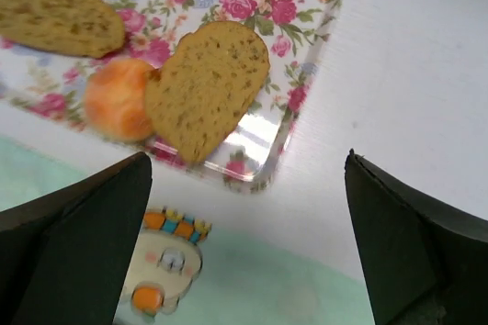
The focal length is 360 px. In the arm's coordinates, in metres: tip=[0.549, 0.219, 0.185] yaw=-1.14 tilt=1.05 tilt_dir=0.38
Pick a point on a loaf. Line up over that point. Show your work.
Loaf: pixel (50, 13)
Spot straight below the gripper: (238, 170)
Offset right in the image ≈ -0.149 m
Offset up in the image ≈ 0.117 m
Image right, in the arm's axes = (cos(yaw), sin(yaw)) = (cos(-1.14), sin(-1.14)) = (0.418, -0.909)
Image up, in the arm's axes = (-sin(yaw), cos(yaw)) = (0.909, 0.418)
Move = offset right · image right + offset up · image up = -0.149 · (0.418, -0.909) + 0.117 · (0.909, 0.418) = (0.044, 0.184) m
Goal = tip + move = (0.549, 0.219) + (0.044, 0.184) = (0.593, 0.403) m
Distance to move = √(0.044² + 0.184²) = 0.189 m
Already lined up (within 0.02 m)? 0.189 ≥ 0.02, so no
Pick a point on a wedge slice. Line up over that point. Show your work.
Wedge slice: pixel (208, 84)
Spot straight below the gripper: (238, 170)
Offset right in the image ≈ -0.025 m
Offset up in the image ≈ 0.062 m
Image right, in the arm's axes = (cos(yaw), sin(yaw)) = (cos(-1.14), sin(-1.14)) = (0.418, -0.909)
Image up, in the arm's axes = (-sin(yaw), cos(yaw)) = (0.909, 0.418)
Move = offset right · image right + offset up · image up = -0.025 · (0.418, -0.909) + 0.062 · (0.909, 0.418) = (0.046, 0.049) m
Goal = tip + move = (0.549, 0.219) + (0.046, 0.049) = (0.595, 0.268) m
Distance to move = √(0.046² + 0.049²) = 0.067 m
Already lined up (within 0.02 m)? 0.067 ≥ 0.02, so no
